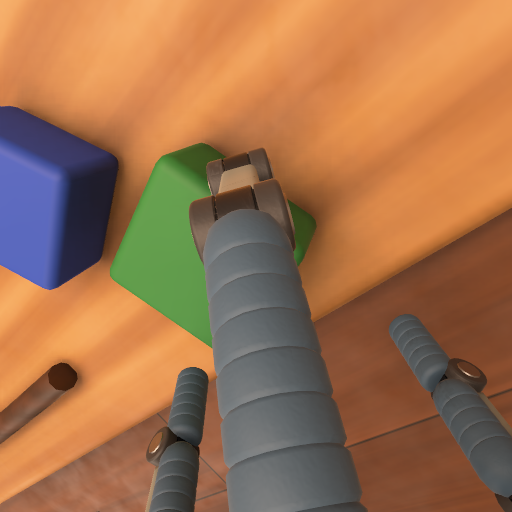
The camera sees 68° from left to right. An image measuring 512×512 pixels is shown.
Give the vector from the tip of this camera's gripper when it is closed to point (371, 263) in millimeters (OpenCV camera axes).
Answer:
(44, -20, 12)

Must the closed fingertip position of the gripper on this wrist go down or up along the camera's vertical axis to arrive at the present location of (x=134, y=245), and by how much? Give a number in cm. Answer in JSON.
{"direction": "up", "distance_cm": 2.8}

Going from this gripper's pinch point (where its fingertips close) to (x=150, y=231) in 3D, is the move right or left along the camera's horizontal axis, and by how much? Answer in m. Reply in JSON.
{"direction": "left", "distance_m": 0.058}

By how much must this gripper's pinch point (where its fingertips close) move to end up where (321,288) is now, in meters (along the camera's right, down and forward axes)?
(0.022, -0.006, 0.026)

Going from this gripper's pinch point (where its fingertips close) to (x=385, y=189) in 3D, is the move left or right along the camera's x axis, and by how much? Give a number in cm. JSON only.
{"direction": "right", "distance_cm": 4.5}

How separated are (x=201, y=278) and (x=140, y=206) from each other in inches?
1.57

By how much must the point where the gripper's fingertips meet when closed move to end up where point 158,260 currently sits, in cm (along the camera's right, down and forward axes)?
(-5.6, -2.1, -0.5)

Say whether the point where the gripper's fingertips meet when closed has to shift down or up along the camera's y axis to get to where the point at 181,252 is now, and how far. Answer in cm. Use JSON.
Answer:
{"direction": "up", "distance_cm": 2.5}

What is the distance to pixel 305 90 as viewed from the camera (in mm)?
164

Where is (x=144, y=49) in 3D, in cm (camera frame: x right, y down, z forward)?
(-5.2, -9.6, 17.7)

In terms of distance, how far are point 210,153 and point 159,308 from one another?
7.6 centimetres

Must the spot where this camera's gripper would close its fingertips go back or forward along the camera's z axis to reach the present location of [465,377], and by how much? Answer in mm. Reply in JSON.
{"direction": "back", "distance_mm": 29}

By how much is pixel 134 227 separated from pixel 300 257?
0.073m

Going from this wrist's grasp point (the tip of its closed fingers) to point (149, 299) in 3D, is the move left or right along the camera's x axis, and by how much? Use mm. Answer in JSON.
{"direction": "left", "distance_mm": 63}

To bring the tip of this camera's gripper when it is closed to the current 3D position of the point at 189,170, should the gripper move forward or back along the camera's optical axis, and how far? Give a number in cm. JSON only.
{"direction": "back", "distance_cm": 2.3}

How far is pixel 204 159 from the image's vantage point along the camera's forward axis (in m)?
0.166

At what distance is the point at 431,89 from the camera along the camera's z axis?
15.0 centimetres

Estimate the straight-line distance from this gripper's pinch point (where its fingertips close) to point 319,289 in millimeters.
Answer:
35

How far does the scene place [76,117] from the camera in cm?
20.3

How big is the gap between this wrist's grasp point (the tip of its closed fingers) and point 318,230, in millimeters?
43
